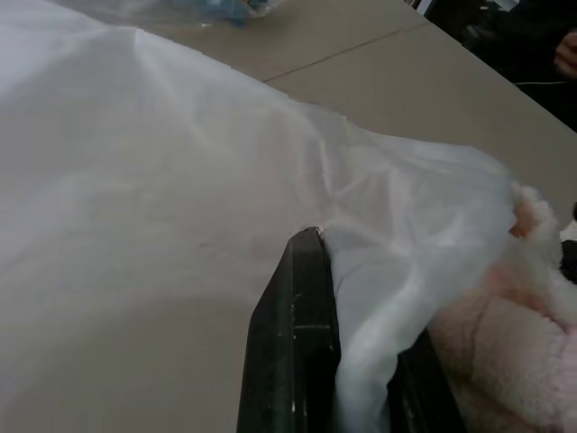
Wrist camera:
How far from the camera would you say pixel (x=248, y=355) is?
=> 0.061 m.
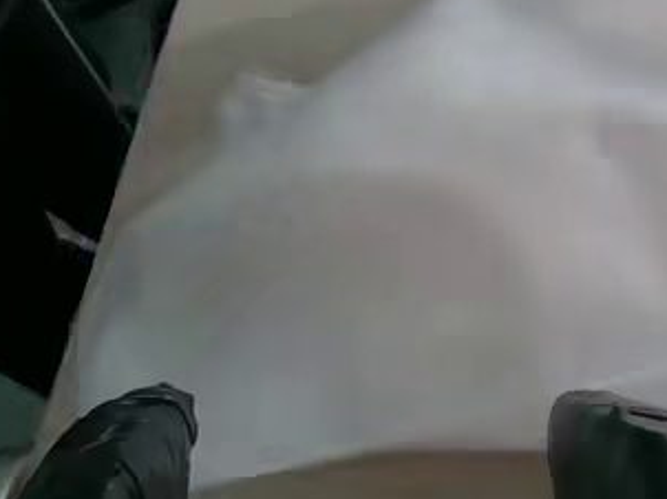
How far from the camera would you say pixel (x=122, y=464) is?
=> 0.073 m.
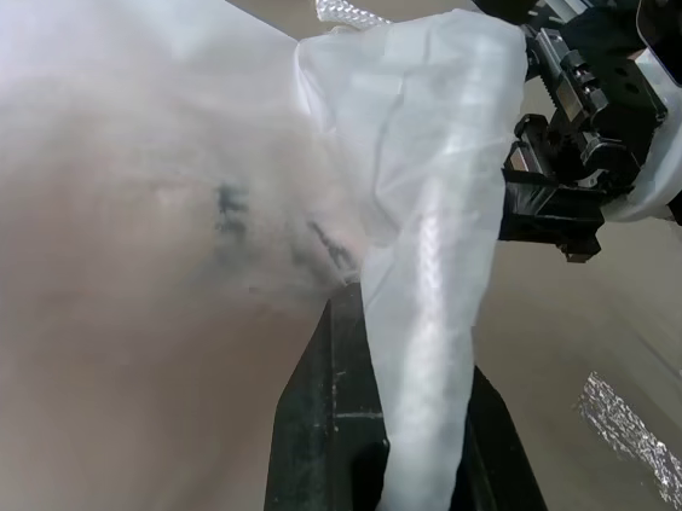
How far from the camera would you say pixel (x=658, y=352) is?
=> 0.343 m.
